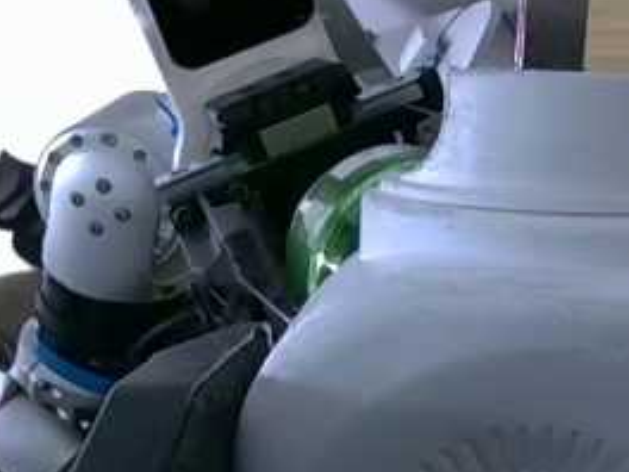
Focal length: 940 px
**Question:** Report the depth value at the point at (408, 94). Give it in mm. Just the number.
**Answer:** 231

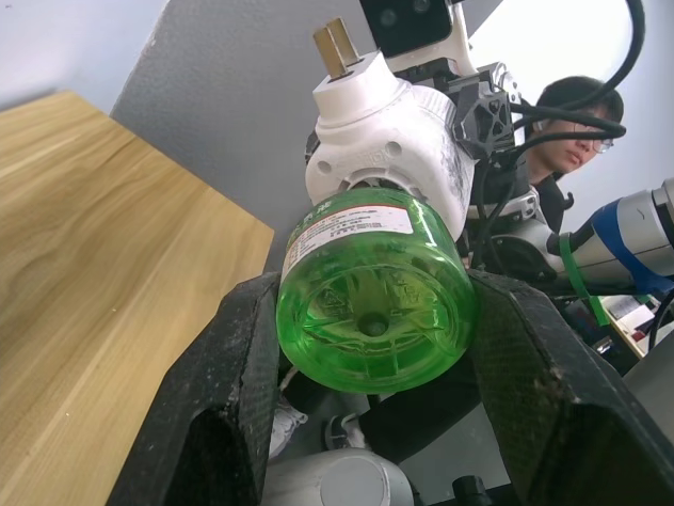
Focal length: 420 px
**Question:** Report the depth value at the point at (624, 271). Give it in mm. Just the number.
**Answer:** 288

